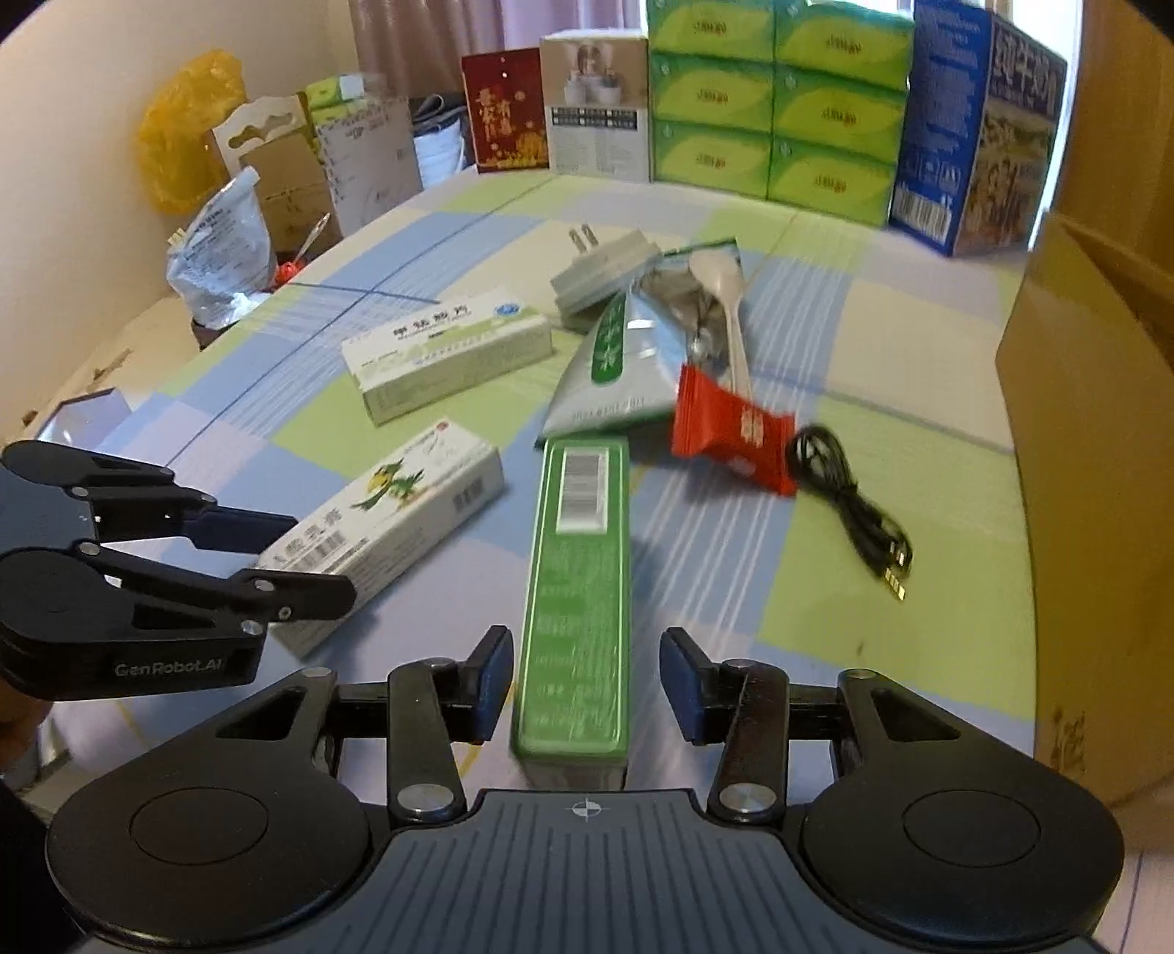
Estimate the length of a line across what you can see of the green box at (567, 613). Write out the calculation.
True size ≈ 2.4 cm
Edges: (526, 613), (629, 614)
Size in pixels = √((629 - 526)² + (614 - 613)²) = 103 px
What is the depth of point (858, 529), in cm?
22.6
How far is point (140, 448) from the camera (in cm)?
31.4
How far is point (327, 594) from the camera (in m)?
0.187
